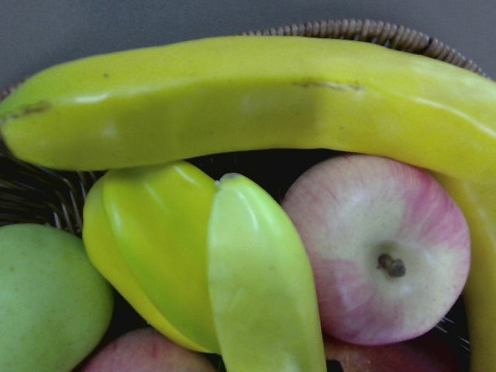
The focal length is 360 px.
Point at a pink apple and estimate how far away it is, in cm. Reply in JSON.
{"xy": [379, 248], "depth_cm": 13.4}
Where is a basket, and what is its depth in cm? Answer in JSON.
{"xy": [349, 29], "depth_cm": 15.2}
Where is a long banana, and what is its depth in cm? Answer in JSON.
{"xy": [256, 101], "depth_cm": 11.7}
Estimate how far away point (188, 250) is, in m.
0.12
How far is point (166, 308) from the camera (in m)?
0.13
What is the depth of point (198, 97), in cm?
11.4
